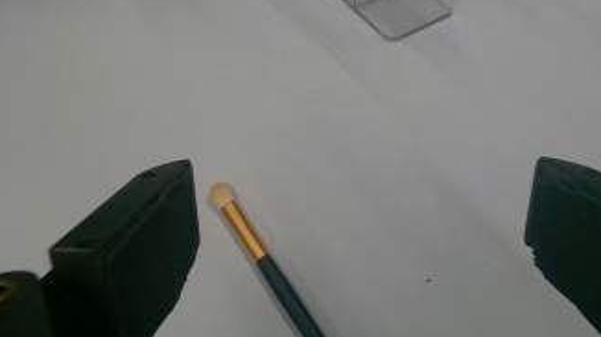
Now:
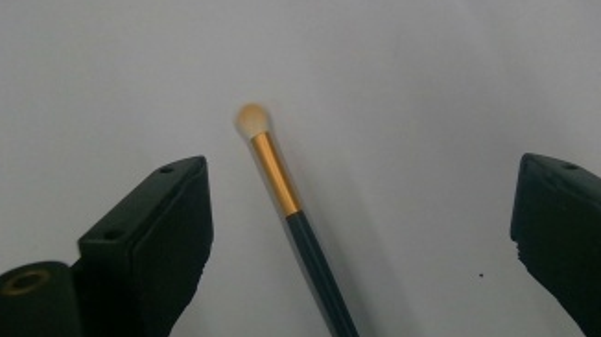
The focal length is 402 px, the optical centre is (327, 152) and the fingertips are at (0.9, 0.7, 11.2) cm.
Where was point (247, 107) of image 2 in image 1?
[216, 185]
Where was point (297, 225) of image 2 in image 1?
[267, 266]
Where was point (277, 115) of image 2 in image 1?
[242, 189]
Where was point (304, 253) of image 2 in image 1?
[274, 288]
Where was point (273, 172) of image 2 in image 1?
[242, 229]
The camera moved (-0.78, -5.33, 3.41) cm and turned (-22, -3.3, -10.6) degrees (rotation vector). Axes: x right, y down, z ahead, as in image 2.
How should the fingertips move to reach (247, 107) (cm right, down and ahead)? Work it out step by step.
Match in image 1: (216, 185)
Lens distortion: small
Corrected for the turn = (216, 185) rotated by (22, 3.3, 10.6) degrees = (246, 8)
Shift in y = 8 − 107 = -99 px
Pixels from centre = 8 − 152 = -144 px
Depth = (focal length × move down − pixels from centre × move ahead) / shift = (402 × (-5.33) − (-144) × 3.41) / (-99) = (-2142.66 − (-491.04)) / (-99) = -1651.62 / (-99) = 16.7 cm
Right of the camera = (x − centre x) × depth / focal length = (247 − 327) × 16.7 / 402 = -3.3 cm
Down from the camera = (y − centre y) × depth / focal length = (107 − 152) × 16.7 / 402 = -1.9 cm
Offset = (right, down, depth) − fingertips = (-3.3, -1.9, 16.7) − (0.9, 0.7, 11.2) = (-4.2, -2.6, 5.5) cm
Between the fingers? no
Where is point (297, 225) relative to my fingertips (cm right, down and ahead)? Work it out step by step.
Match in image 1: (267, 266)
Lens distortion: small
Corrected for the turn = (267, 266) rotated by (22, 3.3, 10.6) degrees = (287, 99)
Shift in y = 99 − 225 = -126 px
Pixels from centre = 99 − 152 = -53 px
Depth = (focal length × move down − pixels from centre × move ahead) / shift = (402 × (-5.33) − (-53) × 3.41) / (-126) = (-2142.66 − (-180.73)) / (-126) = -1961.93 / (-126) = 15.6 cm
Right of the camera = (x − centre x) × depth / focal length = (297 − 327) × 15.6 / 402 = -1.2 cm
Down from the camera = (y − centre y) × depth / focal length = (225 − 152) × 15.6 / 402 = 2.8 cm
Offset = (right, down, depth) − fingertips = (-1.2, 2.8, 15.6) − (0.9, 0.7, 11.2) = (-2.1, 2.1, 4.4) cm
Between the fingers? no
